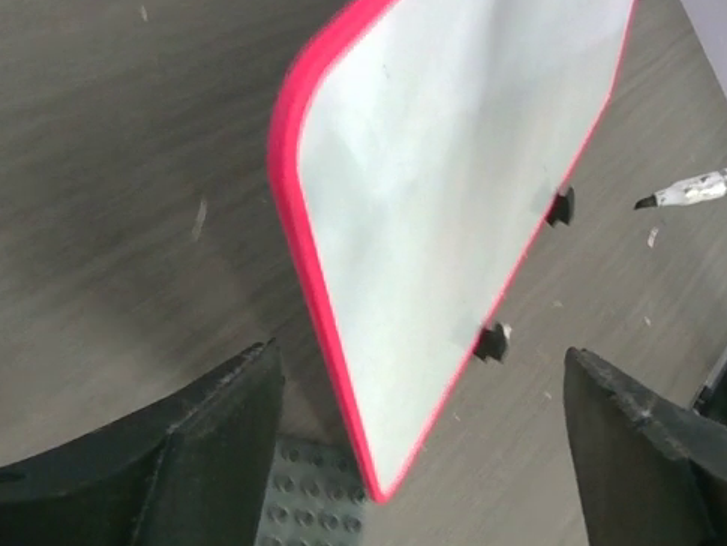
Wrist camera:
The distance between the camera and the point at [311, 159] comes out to sixteen centimetres.
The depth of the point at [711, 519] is seven centimetres.
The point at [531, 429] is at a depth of forty-eight centimetres.
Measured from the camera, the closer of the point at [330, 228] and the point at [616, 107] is the point at [330, 228].
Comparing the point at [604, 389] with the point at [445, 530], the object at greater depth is the point at [445, 530].
